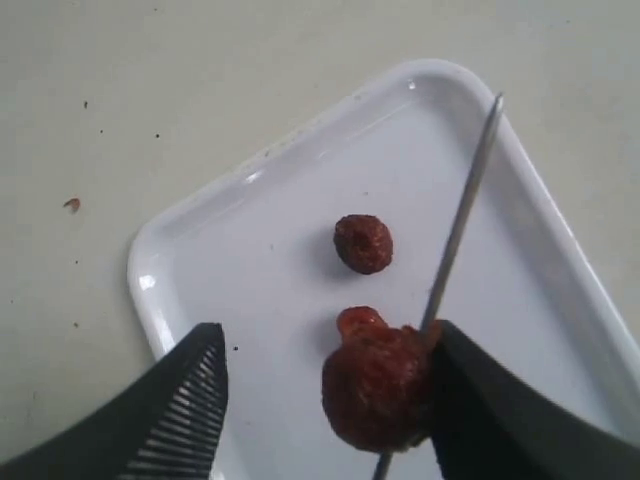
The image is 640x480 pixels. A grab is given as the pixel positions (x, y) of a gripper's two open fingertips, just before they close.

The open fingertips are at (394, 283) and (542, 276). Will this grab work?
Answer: No

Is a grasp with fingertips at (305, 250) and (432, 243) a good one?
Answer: Yes

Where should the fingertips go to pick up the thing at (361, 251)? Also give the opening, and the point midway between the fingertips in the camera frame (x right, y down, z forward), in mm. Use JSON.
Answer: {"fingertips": [[309, 234], [429, 252]], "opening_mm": 55, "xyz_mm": [21, 10, 216]}

